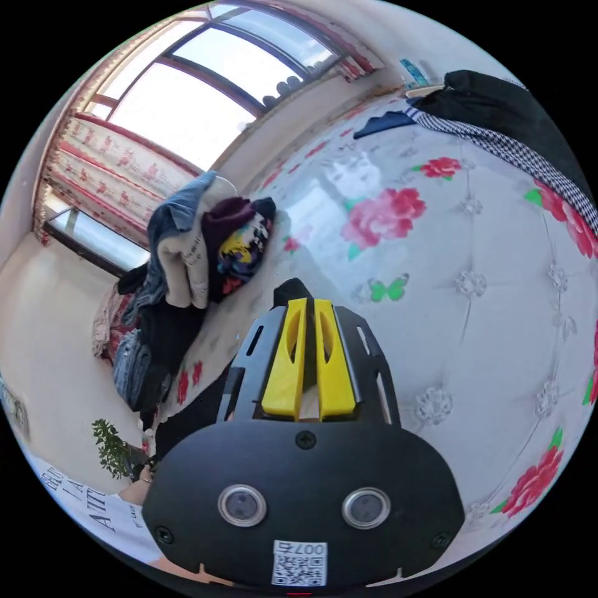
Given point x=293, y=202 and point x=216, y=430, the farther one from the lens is point x=293, y=202.
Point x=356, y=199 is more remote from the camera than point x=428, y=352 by 18 centimeters.
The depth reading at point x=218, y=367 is 42 centimeters.
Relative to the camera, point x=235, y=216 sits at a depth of 41 centimeters.
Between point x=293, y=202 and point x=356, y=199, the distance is 30 centimeters.
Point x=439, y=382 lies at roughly 12 centimeters from the camera.
